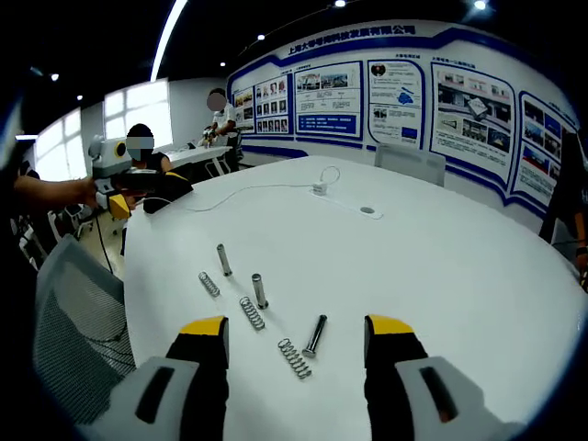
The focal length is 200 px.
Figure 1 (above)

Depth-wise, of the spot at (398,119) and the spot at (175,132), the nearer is the spot at (398,119).
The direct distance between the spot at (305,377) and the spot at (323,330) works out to 0.07 m.
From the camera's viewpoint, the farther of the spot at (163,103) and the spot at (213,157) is the spot at (163,103).
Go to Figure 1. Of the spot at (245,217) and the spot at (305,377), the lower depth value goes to the spot at (305,377).
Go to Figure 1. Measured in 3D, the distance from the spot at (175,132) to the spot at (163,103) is 0.83 m.
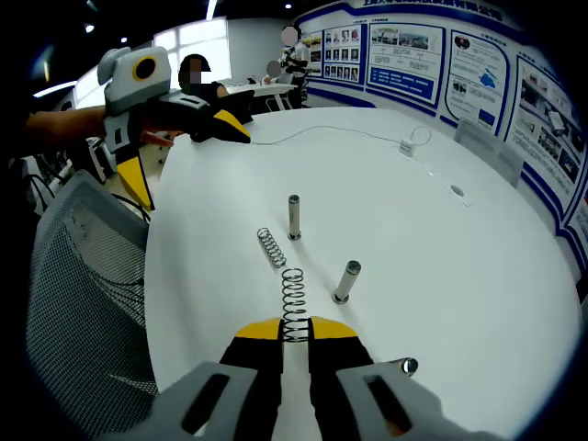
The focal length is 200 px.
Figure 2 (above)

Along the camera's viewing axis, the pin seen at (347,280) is 0.15 m out.
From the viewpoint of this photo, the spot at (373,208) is 0.27 m away.
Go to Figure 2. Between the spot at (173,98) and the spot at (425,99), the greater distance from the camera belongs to the spot at (425,99).
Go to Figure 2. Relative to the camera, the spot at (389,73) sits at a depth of 1.69 m.
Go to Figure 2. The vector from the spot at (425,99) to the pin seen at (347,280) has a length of 2.44 m.
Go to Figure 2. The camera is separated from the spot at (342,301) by 0.18 m.
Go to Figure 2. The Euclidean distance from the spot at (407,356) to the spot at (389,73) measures 2.84 m.
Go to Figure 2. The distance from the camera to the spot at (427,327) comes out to 0.15 m.
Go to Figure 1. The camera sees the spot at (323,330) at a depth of 0.22 m.
